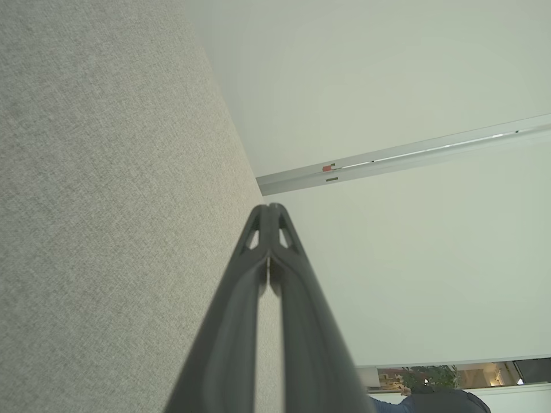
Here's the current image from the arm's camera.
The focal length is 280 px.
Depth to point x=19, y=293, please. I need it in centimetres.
12.7 centimetres.
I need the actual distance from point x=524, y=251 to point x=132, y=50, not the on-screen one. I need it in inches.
42.7 inches.
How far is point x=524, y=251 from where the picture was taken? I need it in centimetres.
84.2 centimetres.
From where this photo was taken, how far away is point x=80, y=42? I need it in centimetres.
17.3 centimetres.
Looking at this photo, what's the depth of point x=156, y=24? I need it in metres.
0.260 metres.
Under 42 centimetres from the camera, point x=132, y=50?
Yes.
